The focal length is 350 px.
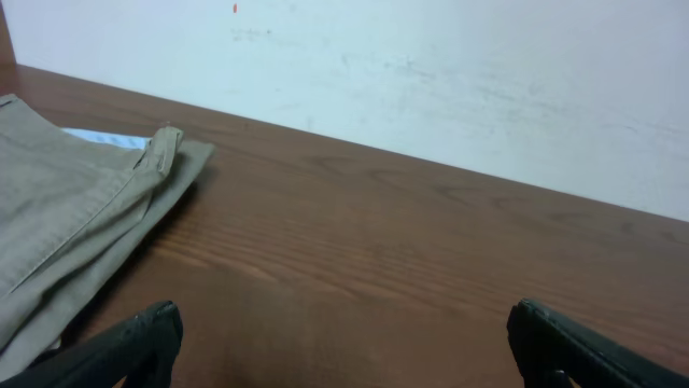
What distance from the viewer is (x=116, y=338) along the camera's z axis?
0.070m

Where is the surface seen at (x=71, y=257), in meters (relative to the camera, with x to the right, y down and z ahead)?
(-0.183, 0.041, 0.231)

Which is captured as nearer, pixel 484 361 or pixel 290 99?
pixel 484 361

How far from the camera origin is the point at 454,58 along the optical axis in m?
0.551

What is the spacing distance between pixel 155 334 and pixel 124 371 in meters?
0.011

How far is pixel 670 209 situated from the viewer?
2.196 feet

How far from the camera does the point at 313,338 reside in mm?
279

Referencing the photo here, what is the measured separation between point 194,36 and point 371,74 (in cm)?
28.9

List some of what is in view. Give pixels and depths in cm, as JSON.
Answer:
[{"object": "pale wall", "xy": [432, 74], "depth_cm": 56.5}]

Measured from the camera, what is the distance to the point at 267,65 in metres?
0.568

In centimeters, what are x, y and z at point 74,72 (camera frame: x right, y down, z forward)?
(-46.3, -20.8, 58.9)

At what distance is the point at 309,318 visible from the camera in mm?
295

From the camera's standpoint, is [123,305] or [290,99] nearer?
[123,305]

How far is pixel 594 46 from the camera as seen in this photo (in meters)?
0.535

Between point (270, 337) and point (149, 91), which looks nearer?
point (270, 337)

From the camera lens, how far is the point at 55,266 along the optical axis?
0.722 feet

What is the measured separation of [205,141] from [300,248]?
9.90 inches

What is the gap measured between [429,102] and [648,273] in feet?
1.317
